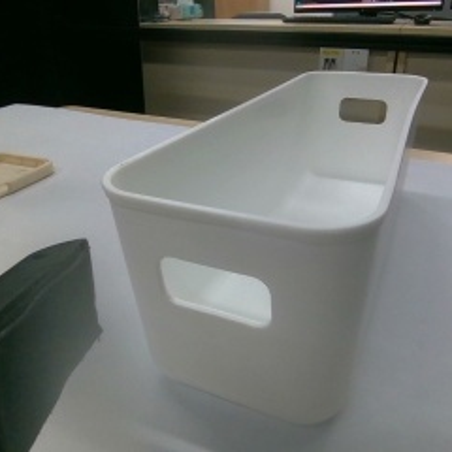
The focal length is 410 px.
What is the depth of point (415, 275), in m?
0.26
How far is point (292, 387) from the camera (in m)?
0.15
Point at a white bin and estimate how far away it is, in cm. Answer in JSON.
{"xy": [270, 274], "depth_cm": 12.4}
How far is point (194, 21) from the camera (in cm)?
168.0
